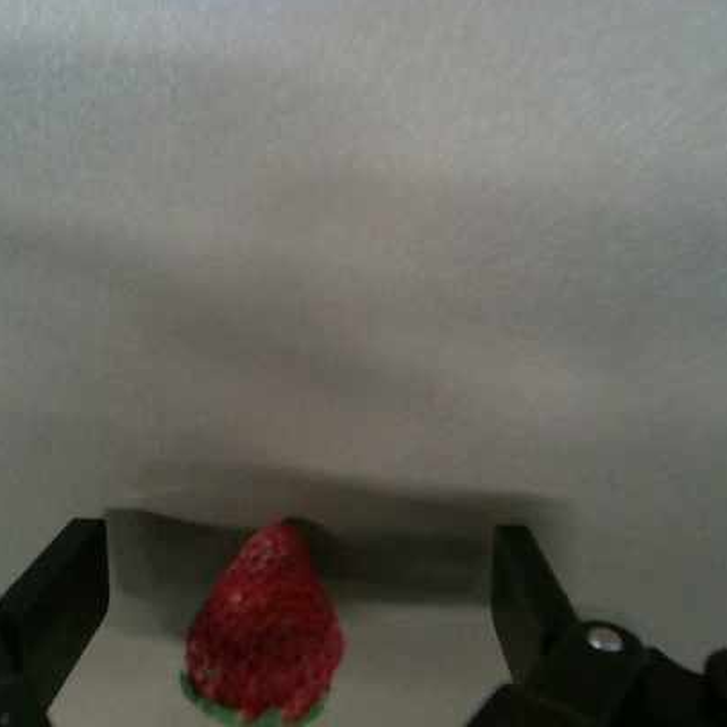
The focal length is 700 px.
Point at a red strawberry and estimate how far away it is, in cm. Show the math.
Location: (264, 638)
Edges: (209, 598), (337, 662)
Span in pixels = √((337 − 209)² + (662 − 598)²) = 143 px
Real span ≈ 2.8 cm
Depth = focal length × real span ÷ span in pixels = 700 × 2.8 ÷ 143 = 13.7 cm
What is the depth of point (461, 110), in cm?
12.4
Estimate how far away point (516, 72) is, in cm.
12.2
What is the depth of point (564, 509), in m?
0.142
